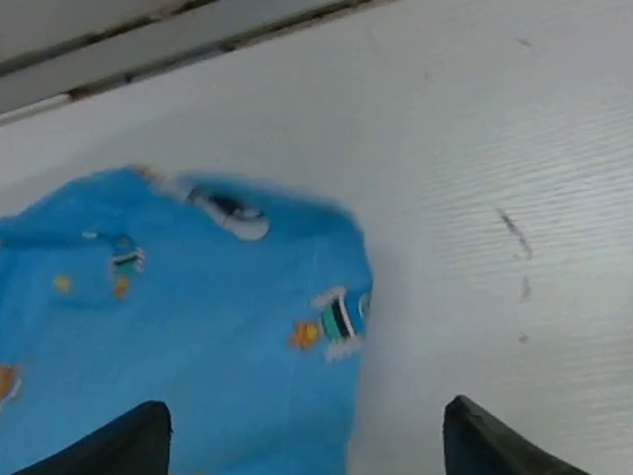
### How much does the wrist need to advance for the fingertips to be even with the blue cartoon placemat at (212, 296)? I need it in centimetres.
15.3

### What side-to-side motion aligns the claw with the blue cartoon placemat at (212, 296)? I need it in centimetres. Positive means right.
-5.6

